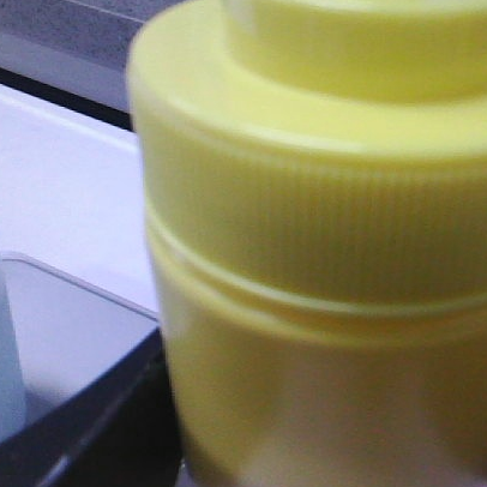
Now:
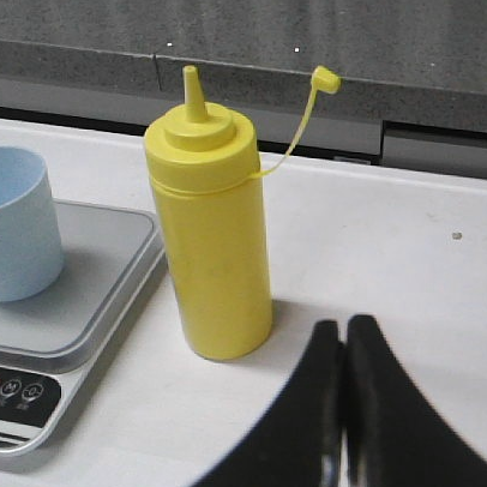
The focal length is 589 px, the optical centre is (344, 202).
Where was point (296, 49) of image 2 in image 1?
out of view
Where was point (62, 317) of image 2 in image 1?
out of view
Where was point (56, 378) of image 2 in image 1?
out of view
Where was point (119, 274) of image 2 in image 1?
hidden
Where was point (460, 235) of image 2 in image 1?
out of view
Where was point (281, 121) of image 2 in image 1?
hidden
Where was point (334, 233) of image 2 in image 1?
out of view
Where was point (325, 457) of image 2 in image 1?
on the gripper
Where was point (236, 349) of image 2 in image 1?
out of view
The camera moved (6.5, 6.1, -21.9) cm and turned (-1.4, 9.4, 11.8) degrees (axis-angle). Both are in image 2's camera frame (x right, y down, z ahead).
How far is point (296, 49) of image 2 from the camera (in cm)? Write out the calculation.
Match in image 1: out of view, so can't triangulate
Depth by eye ≈ 59.0 cm
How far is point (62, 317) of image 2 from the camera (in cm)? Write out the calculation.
Match in image 1: out of view, so can't triangulate
Depth by eye ≈ 38.5 cm
